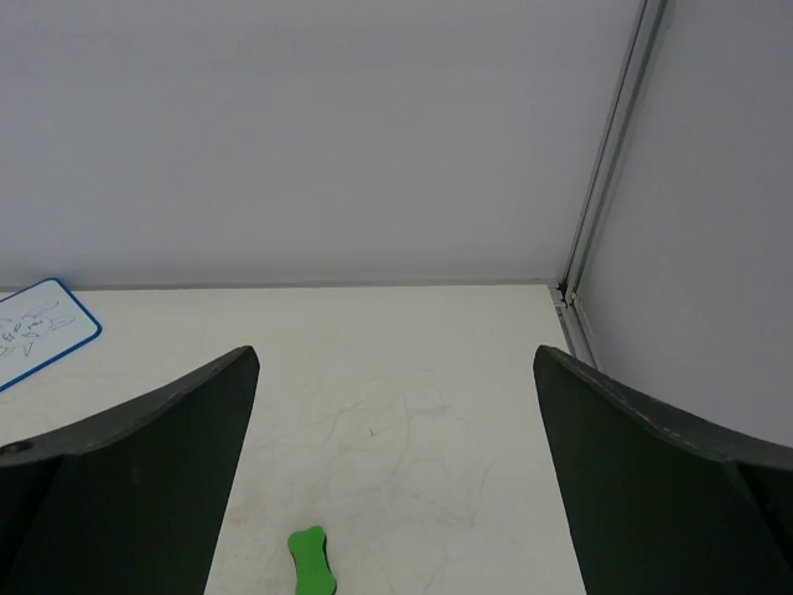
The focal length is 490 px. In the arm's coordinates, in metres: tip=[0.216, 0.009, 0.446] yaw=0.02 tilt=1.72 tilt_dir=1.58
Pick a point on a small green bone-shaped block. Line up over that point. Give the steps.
Small green bone-shaped block: pixel (306, 544)
Where the gripper would land: below the picture
Gap right in the picture: about -0.104 m
Gap up in the picture: about 0.109 m
Picture right, in the arm's axes = (cos(yaw), sin(yaw)) = (cos(0.02), sin(0.02)) = (1.000, 0.020)
Picture up, in the arm's axes = (-sin(yaw), cos(yaw)) = (-0.020, 1.000)
Move = gap right * picture right + gap up * picture up = -0.104 * (1.000, 0.020) + 0.109 * (-0.020, 1.000) = (-0.106, 0.107) m
Goal = tip + move = (0.216, 0.009) + (-0.106, 0.107) = (0.110, 0.116) m
Distance to move = sqrt((-0.106)^2 + 0.107^2) = 0.151 m
Lined up to begin with (within 0.02 m)? 0.151 >= 0.02, so no
